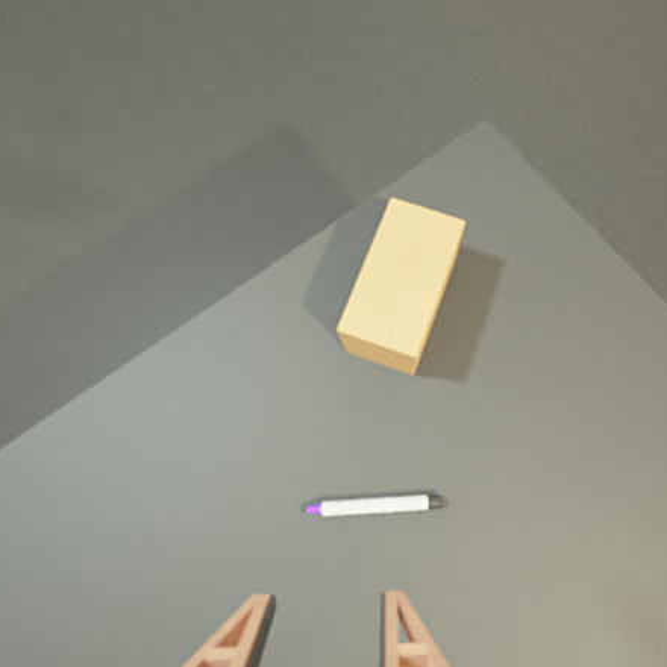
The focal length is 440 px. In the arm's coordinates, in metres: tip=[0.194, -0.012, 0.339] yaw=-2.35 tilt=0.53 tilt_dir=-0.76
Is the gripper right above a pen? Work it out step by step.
Pen: at (376, 505)
Spot straight below the gripper: (375, 511)
Offset right in the image ≈ 0.001 m
Offset up in the image ≈ 0.005 m
Image right, in the arm's axes = (cos(yaw), sin(yaw)) = (cos(-2.35), sin(-2.35)) = (-0.703, -0.711)
Image up, in the arm's axes = (-sin(yaw), cos(yaw)) = (0.711, -0.703)
Move = offset right × image right + offset up × image up = 0.001 × (-0.703, -0.711) + 0.005 × (0.711, -0.703) = (0.003, -0.004) m
Goal = tip + move = (0.194, -0.012) + (0.003, -0.004) = (0.197, -0.016) m
Length of the move = √(0.003² + (-0.004)²) = 0.005 m
Lined up (within 0.02 m)? 0.005 < 0.02, so yes
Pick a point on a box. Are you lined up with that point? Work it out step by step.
Box: at (400, 285)
Spot straight below the gripper: (375, 511)
Offset right in the image ≈ 0.024 m
Offset up in the image ≈ 0.175 m
Image right, in the arm's axes = (cos(yaw), sin(yaw)) = (cos(-2.35), sin(-2.35)) = (-0.703, -0.711)
Image up, in the arm's axes = (-sin(yaw), cos(yaw)) = (0.711, -0.703)
Move = offset right × image right + offset up × image up = 0.024 × (-0.703, -0.711) + 0.175 × (0.711, -0.703) = (0.108, -0.140) m
Goal = tip + move = (0.194, -0.012) + (0.108, -0.140) = (0.302, -0.152) m
Length of the move = √(0.108² + (-0.140)²) = 0.177 m
Lined up (within 0.02 m)? 0.177 ≥ 0.02, so no
